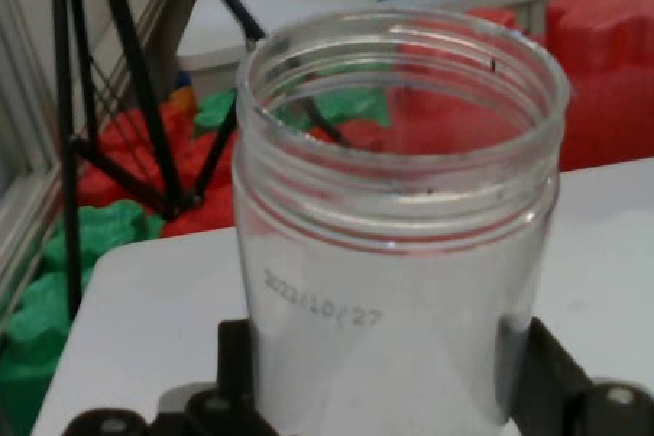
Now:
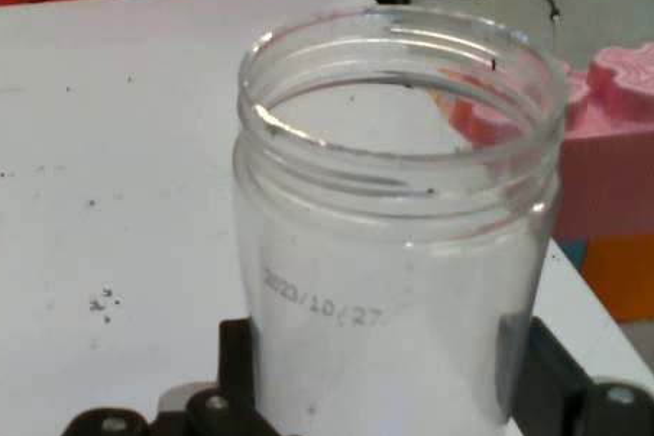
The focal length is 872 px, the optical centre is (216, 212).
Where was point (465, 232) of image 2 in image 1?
moved
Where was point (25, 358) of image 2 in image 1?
out of view
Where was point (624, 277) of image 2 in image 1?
out of view
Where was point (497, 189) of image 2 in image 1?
moved
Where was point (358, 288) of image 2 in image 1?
moved
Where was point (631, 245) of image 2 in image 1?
out of view
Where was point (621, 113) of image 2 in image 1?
out of view
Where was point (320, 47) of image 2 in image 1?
moved
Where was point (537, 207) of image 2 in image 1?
moved
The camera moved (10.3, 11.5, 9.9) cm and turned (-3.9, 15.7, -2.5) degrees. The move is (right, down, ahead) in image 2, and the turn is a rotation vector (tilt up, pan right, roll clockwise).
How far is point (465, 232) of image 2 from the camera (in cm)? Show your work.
Match in image 1: it moved, so can't triangulate
Estimated depth ≈ 13.3 cm
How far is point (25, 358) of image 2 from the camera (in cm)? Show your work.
Match in image 1: out of view, so can't triangulate
Estimated depth ≈ 40.6 cm
